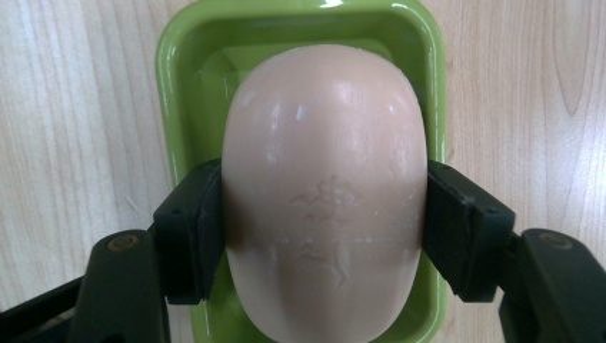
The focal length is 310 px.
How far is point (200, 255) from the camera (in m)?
0.072
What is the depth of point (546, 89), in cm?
13.9
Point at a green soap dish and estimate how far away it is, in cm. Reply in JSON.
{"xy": [226, 33], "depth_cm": 10.1}
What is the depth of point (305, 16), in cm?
9.4
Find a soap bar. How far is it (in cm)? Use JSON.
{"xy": [325, 172], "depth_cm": 7.5}
